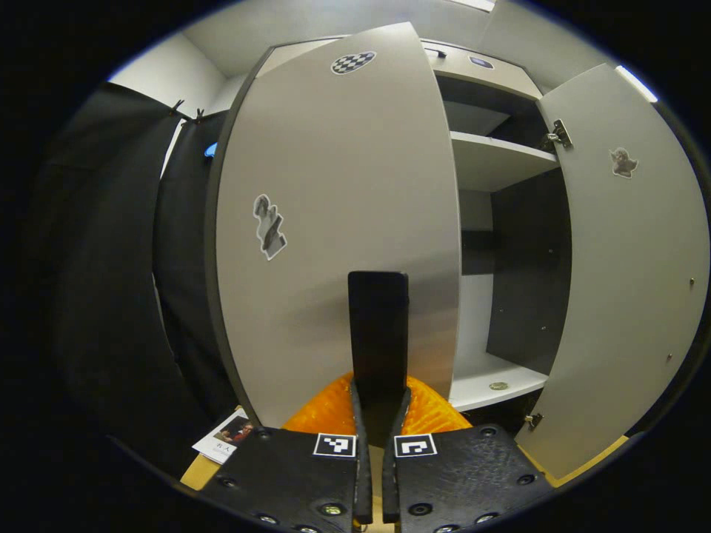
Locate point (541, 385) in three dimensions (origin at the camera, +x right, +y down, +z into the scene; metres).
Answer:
(0.256, 0.192, 0.215)

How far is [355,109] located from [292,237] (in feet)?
0.458

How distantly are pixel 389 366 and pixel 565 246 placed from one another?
13.51 inches

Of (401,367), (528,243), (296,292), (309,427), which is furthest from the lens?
(528,243)

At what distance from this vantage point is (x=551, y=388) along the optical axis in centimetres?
20.7

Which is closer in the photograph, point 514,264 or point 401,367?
point 401,367

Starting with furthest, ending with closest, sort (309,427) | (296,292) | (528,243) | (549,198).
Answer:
(528,243) → (549,198) → (296,292) → (309,427)

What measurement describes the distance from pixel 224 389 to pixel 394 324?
35.28 inches

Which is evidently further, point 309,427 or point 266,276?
point 266,276

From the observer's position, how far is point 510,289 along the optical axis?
403 mm

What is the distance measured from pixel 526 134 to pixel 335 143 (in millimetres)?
375

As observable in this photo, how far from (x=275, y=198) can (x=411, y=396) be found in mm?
188

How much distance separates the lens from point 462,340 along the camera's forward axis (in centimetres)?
47.4

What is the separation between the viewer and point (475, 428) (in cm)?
5.9

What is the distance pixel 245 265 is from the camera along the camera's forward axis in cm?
19.1

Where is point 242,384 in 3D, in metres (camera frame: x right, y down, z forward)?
(-0.123, 0.138, 0.200)

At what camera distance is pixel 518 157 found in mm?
236

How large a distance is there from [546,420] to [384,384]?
351mm

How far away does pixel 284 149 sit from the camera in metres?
0.179

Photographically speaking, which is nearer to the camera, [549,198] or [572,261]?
[572,261]

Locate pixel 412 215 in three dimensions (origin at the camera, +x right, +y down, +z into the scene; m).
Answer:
(0.040, -0.042, 0.163)

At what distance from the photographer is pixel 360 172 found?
0.553ft

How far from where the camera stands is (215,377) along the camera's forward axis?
2.185 feet
